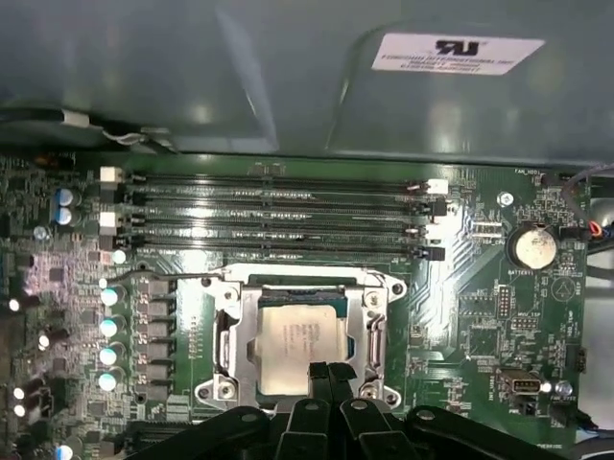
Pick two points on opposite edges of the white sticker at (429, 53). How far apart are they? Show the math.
Physical size: about 3.0 cm
Endpoints: (378, 51), (524, 57)
Size in pixels = sqrt((524 - 378)^2 + (57 - 51)^2) = 146 px
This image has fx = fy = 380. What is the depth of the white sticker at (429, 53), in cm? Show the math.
Distance = focal length * physical size / size in pixels = 380 * 3.0 / 146 = 7.8 cm
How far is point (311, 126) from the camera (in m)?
0.136
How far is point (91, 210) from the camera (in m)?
0.186
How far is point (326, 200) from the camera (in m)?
0.186
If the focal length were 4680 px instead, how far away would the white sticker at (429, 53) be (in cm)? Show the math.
Distance = focal length * physical size / size in pixels = 4680 * 3.0 / 146 = 96.2 cm
